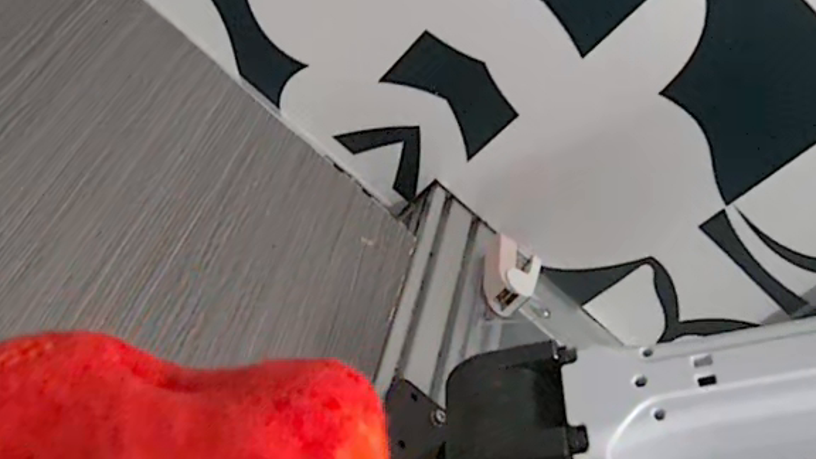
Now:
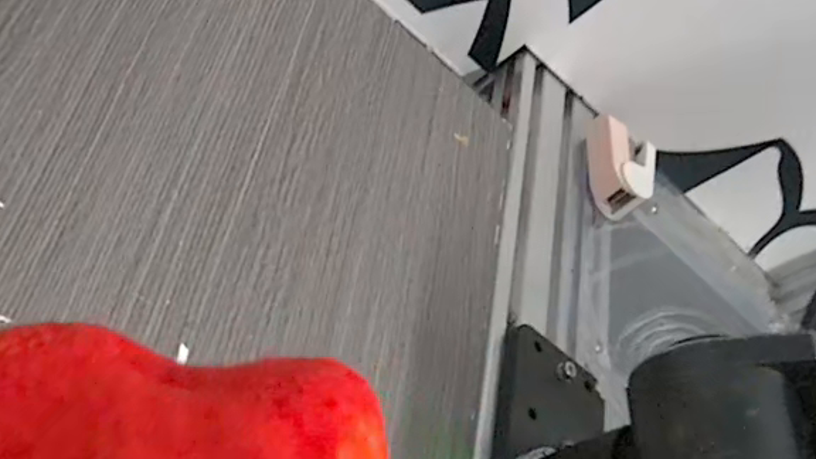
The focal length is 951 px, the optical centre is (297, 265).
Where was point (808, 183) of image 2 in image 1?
[680, 296]
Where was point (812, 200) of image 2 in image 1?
[687, 311]
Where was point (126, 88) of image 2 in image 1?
[89, 179]
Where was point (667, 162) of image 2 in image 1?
[560, 276]
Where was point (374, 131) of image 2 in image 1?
[289, 228]
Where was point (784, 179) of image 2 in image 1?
[660, 293]
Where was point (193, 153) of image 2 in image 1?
[135, 227]
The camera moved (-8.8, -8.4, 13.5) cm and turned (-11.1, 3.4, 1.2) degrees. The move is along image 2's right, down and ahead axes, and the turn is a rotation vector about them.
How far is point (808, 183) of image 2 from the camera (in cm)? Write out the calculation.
In image 1: (680, 296)
Lens distortion: small
Corrected for the turn = (680, 296) rotated by (11.1, -3.4, -1.2) degrees = (619, 104)
Shift in x = 619 - 808 = -189 px
Pixels from centre = 619 - 297 = 322 px
Depth = (focal length * move right - pixels from centre * move ahead) / shift = (951 * (-8.8) - 322 * 13.5) / (-189) = (-8368.8 - 4347) / (-189) = -12715.8 / (-189) = 67.3 cm
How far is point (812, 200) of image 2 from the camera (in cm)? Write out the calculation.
In image 1: (687, 311)
Lens distortion: small
Corrected for the turn = (687, 311) rotated by (11.1, -3.4, -1.2) degrees = (625, 119)
Shift in x = 625 - 812 = -187 px
Pixels from centre = 625 - 297 = 328 px
Depth = (focal length * move right - pixels from centre * move ahead) / shift = (951 * (-8.8) - 328 * 13.5) / (-187) = (-8368.8 - 4428) / (-187) = -12796.8 / (-187) = 68.4 cm
